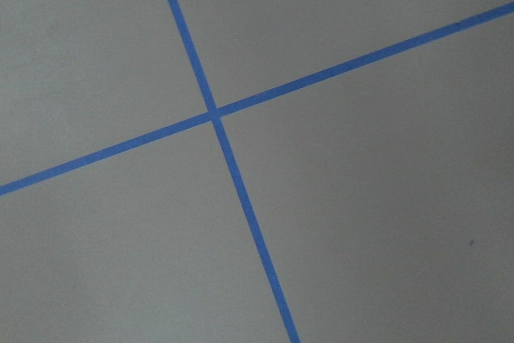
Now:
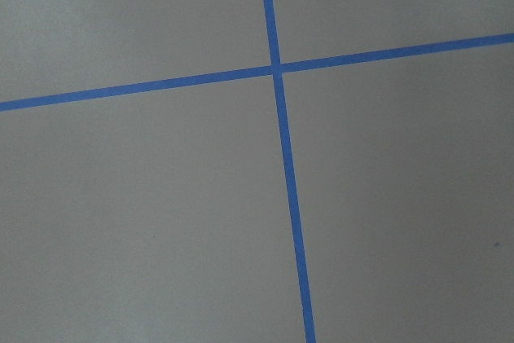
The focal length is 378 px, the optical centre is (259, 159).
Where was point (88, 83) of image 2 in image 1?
[34, 167]
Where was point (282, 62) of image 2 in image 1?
[218, 106]
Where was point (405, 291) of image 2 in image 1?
[389, 309]
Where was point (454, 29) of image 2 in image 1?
[383, 36]
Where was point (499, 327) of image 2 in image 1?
[491, 326]
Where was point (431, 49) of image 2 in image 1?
[364, 61]
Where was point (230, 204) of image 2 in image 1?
[198, 258]
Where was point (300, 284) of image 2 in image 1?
[283, 323]
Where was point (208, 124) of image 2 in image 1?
[158, 183]
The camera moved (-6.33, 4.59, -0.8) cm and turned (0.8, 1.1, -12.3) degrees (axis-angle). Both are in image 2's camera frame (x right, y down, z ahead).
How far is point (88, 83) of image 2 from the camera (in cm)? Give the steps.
Same point in image 1: (34, 167)
Lens distortion: small
With the camera's turn undone = (34, 167) rotated by (-0.8, -1.1, 12.3) degrees = (27, 123)
Shift in x = 27 - 88 = -61 px
Pixels from centre = 27 - 259 = -232 px
Depth = (focal length × move right - pixels from centre × move ahead) / shift = (378 × (-6.33) - (-232) × (-0.8)) / (-61) = (-2392.74 - 185.6) / (-61) = -2578.34 / (-61) = 42.3 cm
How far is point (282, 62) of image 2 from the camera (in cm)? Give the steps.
Same point in image 1: (218, 106)
Lens distortion: small
With the camera's turn undone = (218, 106) rotated by (-0.8, -1.1, 12.3) degrees = (222, 103)
Shift in x = 222 - 282 = -60 px
Pixels from centre = 222 - 259 = -37 px
Depth = (focal length × move right - pixels from centre × move ahead) / shift = (378 × (-6.33) - (-37) × (-0.8)) / (-60) = (-2392.74 - 29.6) / (-60) = -2422.34 / (-60) = 40.4 cm
